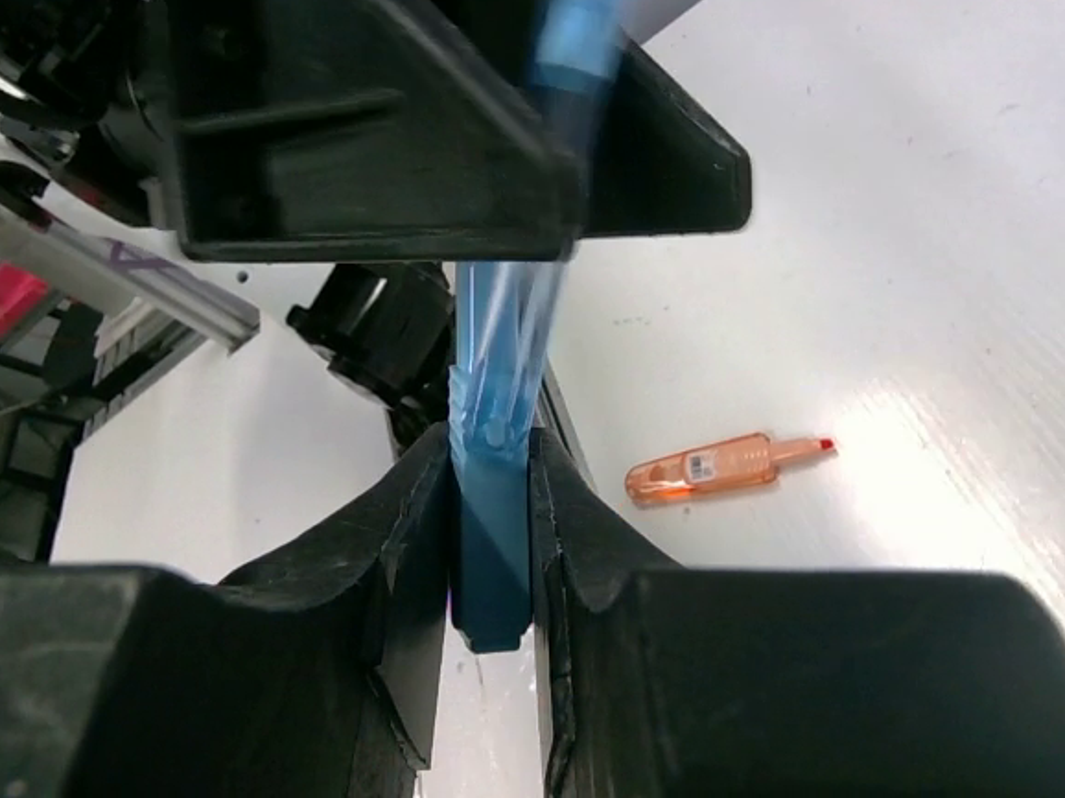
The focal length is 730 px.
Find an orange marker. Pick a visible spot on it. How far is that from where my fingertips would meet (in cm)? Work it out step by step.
Where the fingertips would meet: at (492, 443), depth: about 14.9 cm
Orange marker: at (749, 461), depth: about 37.7 cm
Forward = object depth - fingertip depth = 37.7 - 14.9 = 22.8 cm
Right of the fingertips: about 12.5 cm
Down from the fingertips: about 3.9 cm
Distance = sqrt(forward^2 + right^2 + down^2) = sqrt(22.8^2 + 12.5^2 + 3.9^2) = 26.3 cm
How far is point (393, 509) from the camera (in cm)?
9.7
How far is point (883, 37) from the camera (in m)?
0.480
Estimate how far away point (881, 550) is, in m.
0.331
